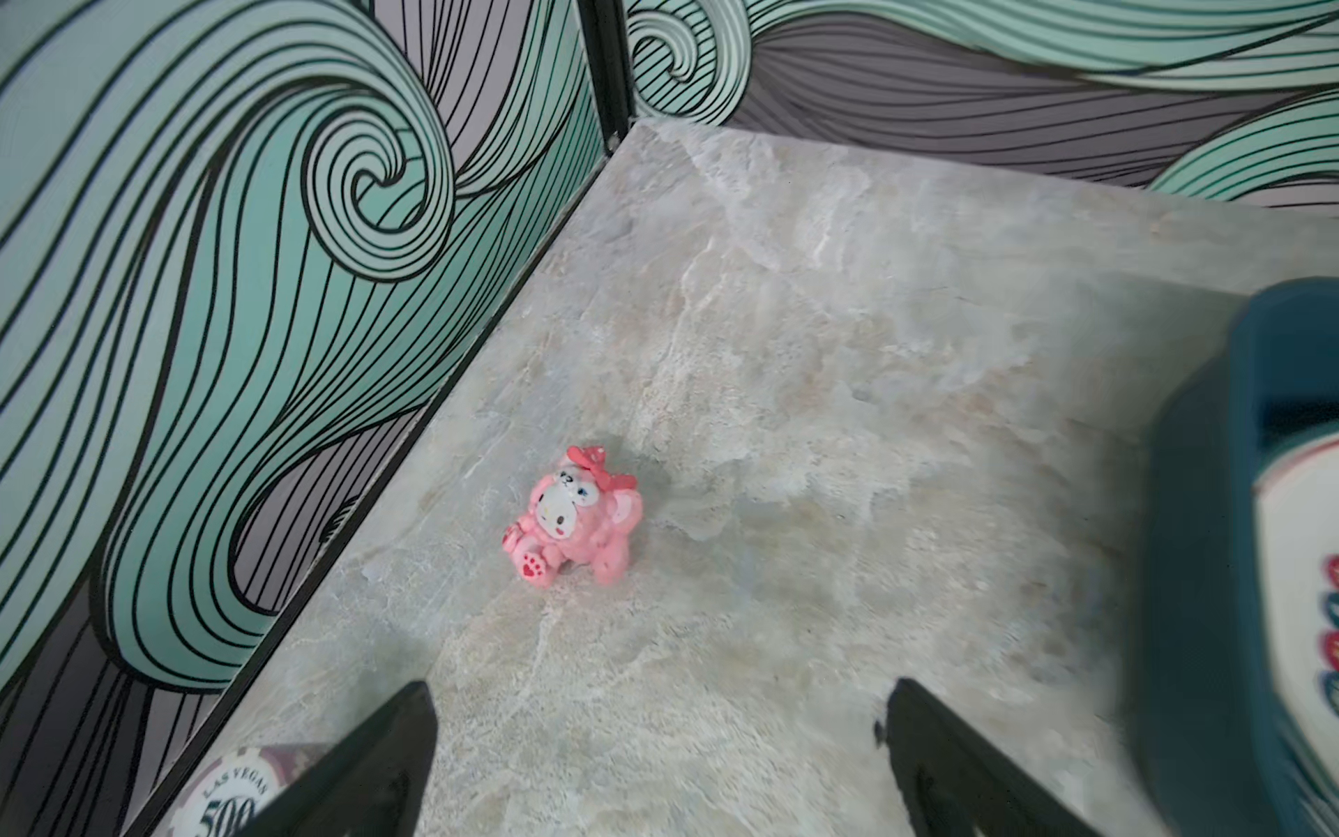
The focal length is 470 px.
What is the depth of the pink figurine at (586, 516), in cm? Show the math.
Real size ≈ 6.1 cm
Edge pixels: (542, 587), (614, 474)
Size in pixels = sqrt((614 - 542)^2 + (587 - 474)^2) = 134 px
Distance = focal length * real size / size in pixels = 470 * 6.1 / 134 = 21.4 cm
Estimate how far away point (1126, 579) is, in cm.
22.2
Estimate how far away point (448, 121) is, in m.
0.32
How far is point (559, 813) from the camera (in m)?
0.20
